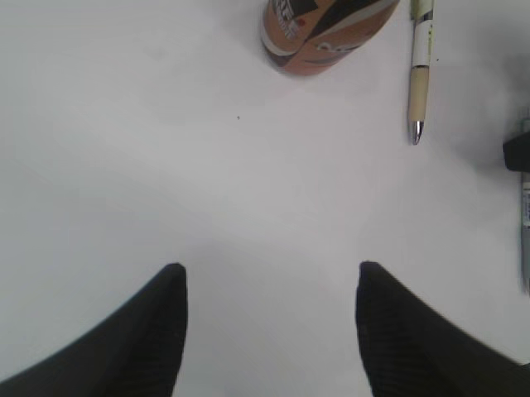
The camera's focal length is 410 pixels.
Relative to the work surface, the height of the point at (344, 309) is zero centimetres.
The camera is twenty-six centimetres above the work surface.
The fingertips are fourteen centimetres off the work surface.
